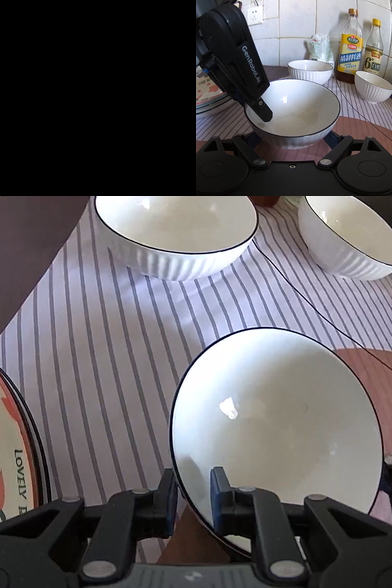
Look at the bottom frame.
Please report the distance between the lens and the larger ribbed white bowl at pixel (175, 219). The larger ribbed white bowl at pixel (175, 219) sits about 24.1 centimetres away.
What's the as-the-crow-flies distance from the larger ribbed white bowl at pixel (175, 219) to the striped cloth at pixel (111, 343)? Best guess: 12.2 centimetres.
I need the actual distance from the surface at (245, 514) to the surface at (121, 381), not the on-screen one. Close to 13.5 centimetres.
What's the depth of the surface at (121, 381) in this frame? Approximately 20.6 centimetres.
